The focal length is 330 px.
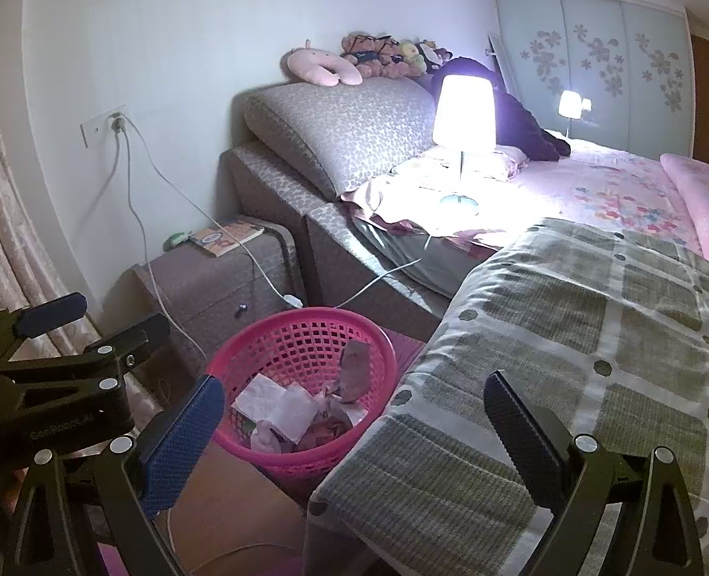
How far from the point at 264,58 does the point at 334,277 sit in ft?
3.059

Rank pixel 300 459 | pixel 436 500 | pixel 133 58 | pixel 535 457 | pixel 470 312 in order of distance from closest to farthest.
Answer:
pixel 535 457, pixel 436 500, pixel 300 459, pixel 470 312, pixel 133 58

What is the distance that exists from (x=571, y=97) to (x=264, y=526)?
2.760 m

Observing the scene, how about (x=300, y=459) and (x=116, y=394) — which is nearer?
(x=116, y=394)

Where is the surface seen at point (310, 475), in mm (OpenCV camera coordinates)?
(-41, 176, 267)

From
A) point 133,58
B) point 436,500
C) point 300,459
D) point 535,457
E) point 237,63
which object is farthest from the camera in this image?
point 237,63

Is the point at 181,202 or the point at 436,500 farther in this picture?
the point at 181,202

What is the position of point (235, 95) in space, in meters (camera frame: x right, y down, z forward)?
(-0.445, -0.724, 1.009)

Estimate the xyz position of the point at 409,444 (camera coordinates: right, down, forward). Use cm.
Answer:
(3.3, 9.4, 17.8)

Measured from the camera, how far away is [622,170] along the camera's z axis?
1.109 m

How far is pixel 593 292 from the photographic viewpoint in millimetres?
256

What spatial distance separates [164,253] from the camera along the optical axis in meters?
1.011

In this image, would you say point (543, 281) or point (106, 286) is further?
point (106, 286)

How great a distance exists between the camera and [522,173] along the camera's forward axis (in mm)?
1081

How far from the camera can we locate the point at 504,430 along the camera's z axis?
0.295 ft

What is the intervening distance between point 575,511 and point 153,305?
0.981m

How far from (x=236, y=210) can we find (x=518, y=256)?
3.569ft

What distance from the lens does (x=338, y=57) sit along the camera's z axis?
46.32 inches

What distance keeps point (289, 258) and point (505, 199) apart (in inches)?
26.63

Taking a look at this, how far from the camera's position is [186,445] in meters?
0.077

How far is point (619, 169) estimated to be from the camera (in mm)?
1123

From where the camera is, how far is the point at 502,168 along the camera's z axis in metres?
1.017

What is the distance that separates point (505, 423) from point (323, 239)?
34.58 inches
